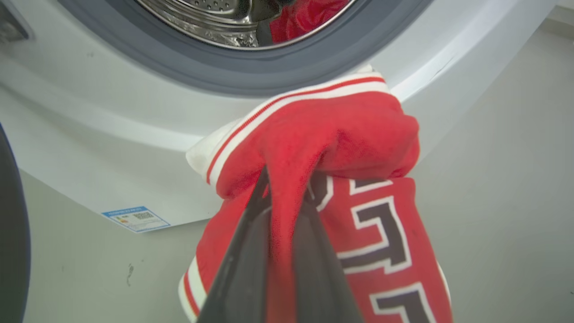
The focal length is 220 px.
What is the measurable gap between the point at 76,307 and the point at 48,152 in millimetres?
359

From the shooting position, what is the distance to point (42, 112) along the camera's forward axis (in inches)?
7.57

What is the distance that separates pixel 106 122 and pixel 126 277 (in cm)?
36.0

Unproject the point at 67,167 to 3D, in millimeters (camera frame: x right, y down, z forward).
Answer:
(-256, 13, 252)

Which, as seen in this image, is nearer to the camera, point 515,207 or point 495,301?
point 495,301

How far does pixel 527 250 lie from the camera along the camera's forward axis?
0.437 metres

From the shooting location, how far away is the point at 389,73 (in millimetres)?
271

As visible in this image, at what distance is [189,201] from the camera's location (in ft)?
1.253

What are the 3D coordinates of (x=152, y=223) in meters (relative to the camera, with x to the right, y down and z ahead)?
(-0.255, 0.130, 0.422)

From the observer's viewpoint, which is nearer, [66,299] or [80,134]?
[80,134]

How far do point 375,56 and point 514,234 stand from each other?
534mm

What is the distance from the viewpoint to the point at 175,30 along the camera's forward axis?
0.255 m

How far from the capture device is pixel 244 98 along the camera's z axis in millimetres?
256

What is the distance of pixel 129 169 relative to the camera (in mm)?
280

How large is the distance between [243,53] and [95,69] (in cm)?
15.7

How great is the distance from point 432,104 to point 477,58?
2.83 inches

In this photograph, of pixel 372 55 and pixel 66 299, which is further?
pixel 66 299

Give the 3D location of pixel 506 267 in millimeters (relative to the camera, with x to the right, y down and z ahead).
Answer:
(445, 224, 422)

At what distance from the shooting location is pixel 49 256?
1.416ft

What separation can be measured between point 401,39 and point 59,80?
0.338 m

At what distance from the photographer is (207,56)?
239mm

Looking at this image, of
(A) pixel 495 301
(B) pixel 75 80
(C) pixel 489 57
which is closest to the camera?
(B) pixel 75 80

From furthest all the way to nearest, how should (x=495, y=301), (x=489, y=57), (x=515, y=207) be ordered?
(x=515, y=207), (x=495, y=301), (x=489, y=57)
